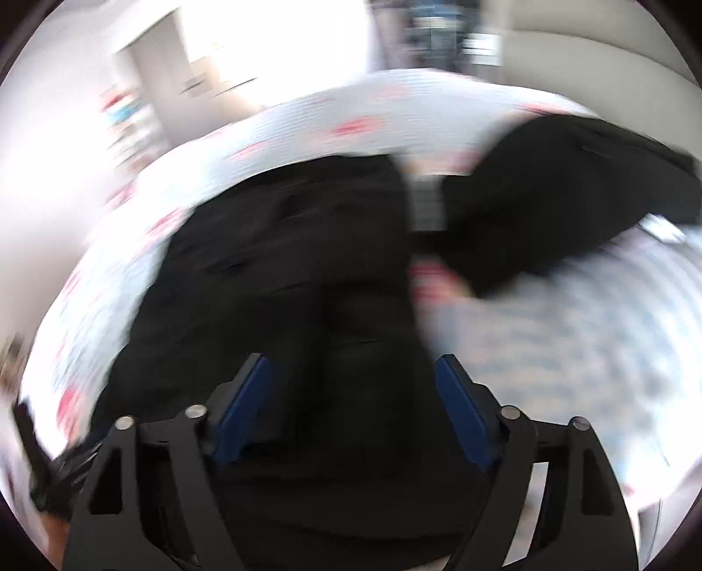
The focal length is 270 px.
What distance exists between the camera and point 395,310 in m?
0.245

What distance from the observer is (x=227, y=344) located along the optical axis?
0.236m

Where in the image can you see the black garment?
(281, 272)

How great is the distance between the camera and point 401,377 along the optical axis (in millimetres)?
193

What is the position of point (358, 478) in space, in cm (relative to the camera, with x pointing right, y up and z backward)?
(0.5, -11.9, -14.2)

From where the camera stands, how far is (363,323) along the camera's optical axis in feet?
0.771

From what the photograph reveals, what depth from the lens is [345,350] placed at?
8.53 inches

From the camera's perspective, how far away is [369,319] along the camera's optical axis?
0.777 ft

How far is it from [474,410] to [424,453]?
0.105m

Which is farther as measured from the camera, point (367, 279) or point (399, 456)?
point (367, 279)

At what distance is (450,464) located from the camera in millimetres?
142

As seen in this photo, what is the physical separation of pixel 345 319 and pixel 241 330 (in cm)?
10.1

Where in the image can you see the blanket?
(570, 333)

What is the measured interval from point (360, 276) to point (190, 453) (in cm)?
23.1

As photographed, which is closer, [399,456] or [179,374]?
[399,456]

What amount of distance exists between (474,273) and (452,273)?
27 mm

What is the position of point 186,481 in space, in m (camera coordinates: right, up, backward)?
(-0.036, -0.042, -0.040)

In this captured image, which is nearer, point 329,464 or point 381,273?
point 329,464

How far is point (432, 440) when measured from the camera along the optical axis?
6.11 inches
